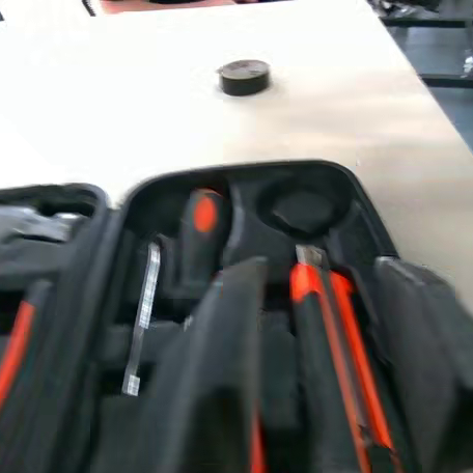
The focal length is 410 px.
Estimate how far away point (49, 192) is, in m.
0.248
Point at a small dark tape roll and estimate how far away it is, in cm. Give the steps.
Position in the image: (243, 78)
Edges: (220, 78), (269, 78)
Size in pixels = 269 - 220 = 49 px
Physical size ≈ 4.7 cm
Distance from the camera = focal length × physical size / size in pixels = 410 × 4.7 / 49 = 39.3 cm
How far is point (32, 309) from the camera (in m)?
0.184
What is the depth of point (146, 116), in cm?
37.4
